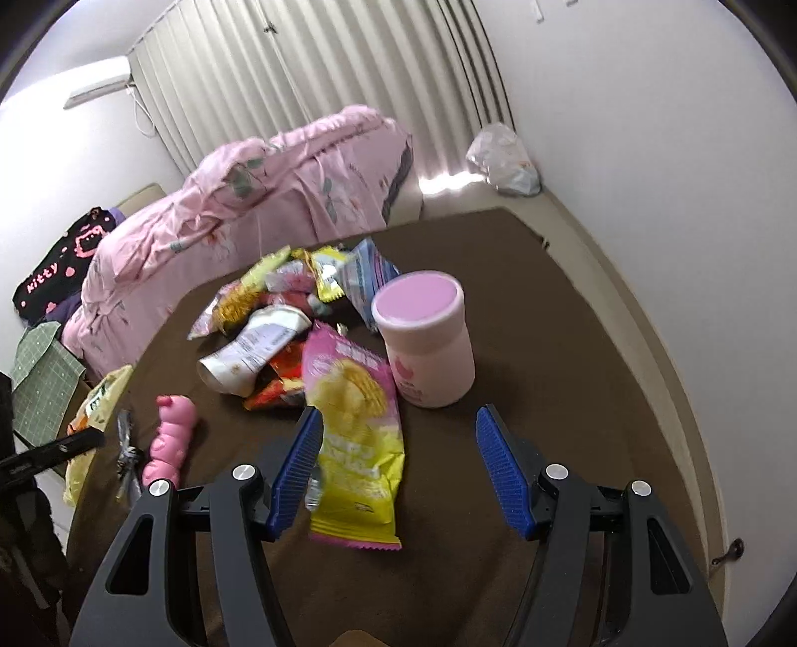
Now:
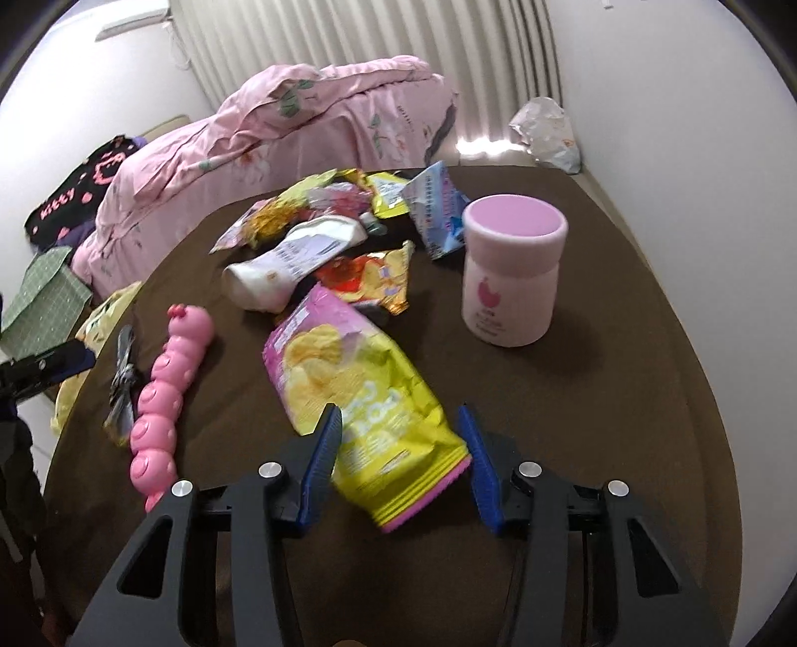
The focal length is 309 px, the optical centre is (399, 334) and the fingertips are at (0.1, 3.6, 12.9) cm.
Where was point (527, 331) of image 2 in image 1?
[448, 392]
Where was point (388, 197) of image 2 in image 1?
[329, 279]
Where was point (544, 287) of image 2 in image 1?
[457, 351]
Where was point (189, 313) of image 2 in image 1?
[175, 402]
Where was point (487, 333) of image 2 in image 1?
[413, 399]
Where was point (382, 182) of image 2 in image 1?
[324, 262]
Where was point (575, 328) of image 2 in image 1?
[503, 378]
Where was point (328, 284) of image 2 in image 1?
[282, 371]
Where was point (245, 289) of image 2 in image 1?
[216, 380]
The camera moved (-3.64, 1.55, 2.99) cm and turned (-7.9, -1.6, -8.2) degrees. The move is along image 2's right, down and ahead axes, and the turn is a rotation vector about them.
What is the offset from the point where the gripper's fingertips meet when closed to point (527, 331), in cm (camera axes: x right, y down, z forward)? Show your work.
Same point in image 1: (448, 392)
Lens distortion: too large to triangulate
Depth by eye ≈ 15.2 cm
Right of the camera ≈ 6.7 cm
Down from the camera ≈ -0.1 cm
Offset = (right, down, depth) - fingertips = (6.7, -0.1, 15.2) - (0.1, 3.6, 12.9) = (6.6, -3.7, 2.3) cm
Would the fingertips close on that exact spot? no
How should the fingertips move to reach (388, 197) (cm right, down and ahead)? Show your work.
Same point in image 1: (329, 279)
Lens distortion: small
Corrected for the turn = (329, 279) rotated by (7.9, 1.6, 8.2) degrees = (347, 225)
Shift in x = 347 - 388 = -41 px
Pixels from centre = 347 - 399 = -52 px
Depth = (focal length × move right - pixels from centre × move ahead) / shift = (309 × (-3.64) - (-52) × 2.99) / (-41) = (-1124.76 - (-155.48)) / (-41) = -969.28 / (-41) = 23.6 cm
Right of the camera ≈ -0.9 cm
Down from the camera ≈ -11.2 cm
Offset = (right, down, depth) - fingertips = (-0.9, -11.2, 23.6) - (0.1, 3.6, 12.9) = (-1.0, -14.8, 10.7) cm
Would the fingertips close on that exact spot? no
